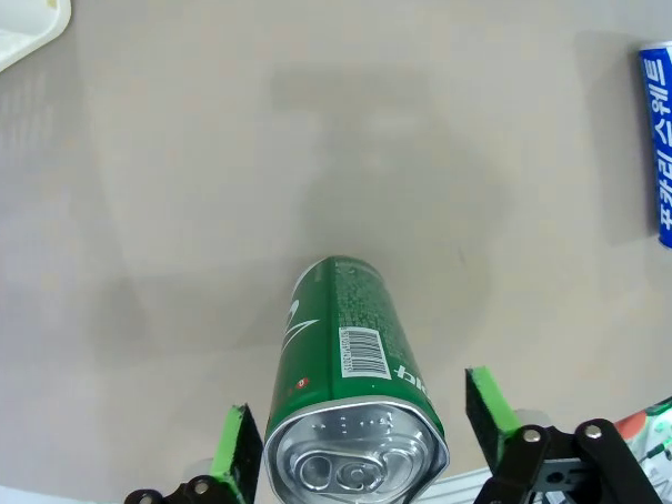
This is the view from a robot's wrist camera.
Comparing how far the can at (363,433) and pixel (609,137) are from the camera, the nearer is the can at (363,433).
A string stretched from pixel (561,104) to the can at (363,433) would measure 8.2 in.
The camera is separated from pixel (17,311) by 7.8 in.
The depth at pixel (309,475) is 3.9 in.
